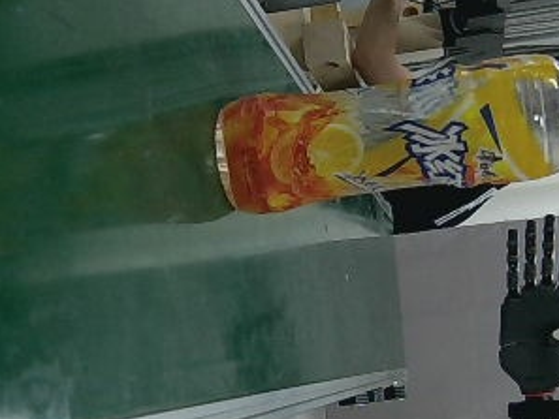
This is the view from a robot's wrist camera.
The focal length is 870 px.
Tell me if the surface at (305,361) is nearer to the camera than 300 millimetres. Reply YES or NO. NO.
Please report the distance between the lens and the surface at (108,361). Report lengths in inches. 11.6 inches or so.
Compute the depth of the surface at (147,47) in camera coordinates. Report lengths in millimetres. The depth is 375 millimetres.
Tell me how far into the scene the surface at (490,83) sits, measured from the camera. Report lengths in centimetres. Estimated at 45.9 centimetres.
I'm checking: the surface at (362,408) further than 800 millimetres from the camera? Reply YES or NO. YES.
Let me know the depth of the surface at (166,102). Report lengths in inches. 15.4 inches, roughly.
